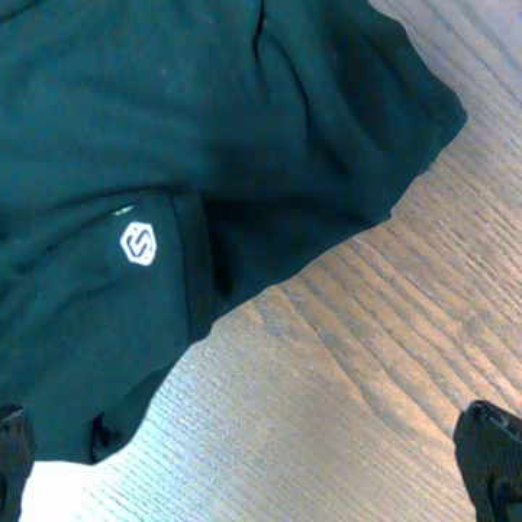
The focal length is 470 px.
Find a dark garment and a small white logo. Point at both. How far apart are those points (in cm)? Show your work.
Dark garment: pixel (19, 137), depth: about 23.2 cm
Small white logo: pixel (138, 239), depth: about 20.9 cm
Difference across the image: about 8.3 cm
Depth difference = 23.2 - 20.9 = 2.3 cm
Distance = sqrt(difference across the image^2 + depth difference^2) = sqrt(8.3^2 + 2.3^2) = 8.6 cm
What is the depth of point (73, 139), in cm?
23.6
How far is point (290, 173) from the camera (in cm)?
24.2
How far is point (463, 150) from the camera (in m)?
0.27
